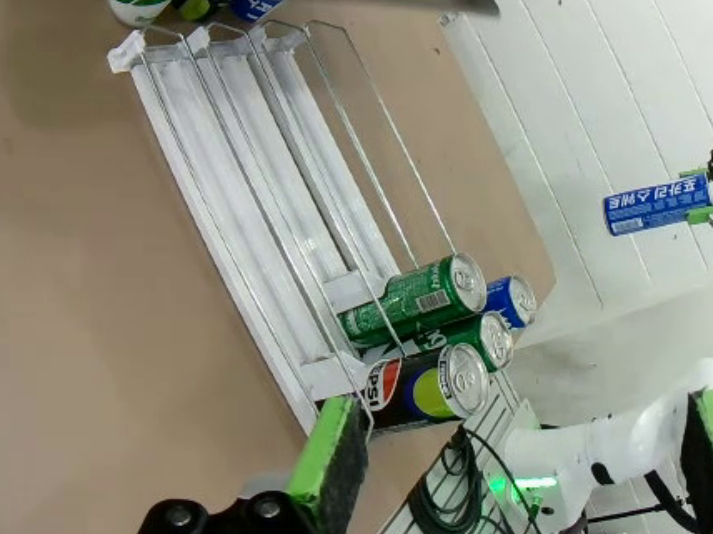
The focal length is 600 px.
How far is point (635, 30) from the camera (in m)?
1.67
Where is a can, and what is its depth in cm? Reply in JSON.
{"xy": [442, 293], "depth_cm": 47.3}
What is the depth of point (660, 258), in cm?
179.2
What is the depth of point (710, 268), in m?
1.72
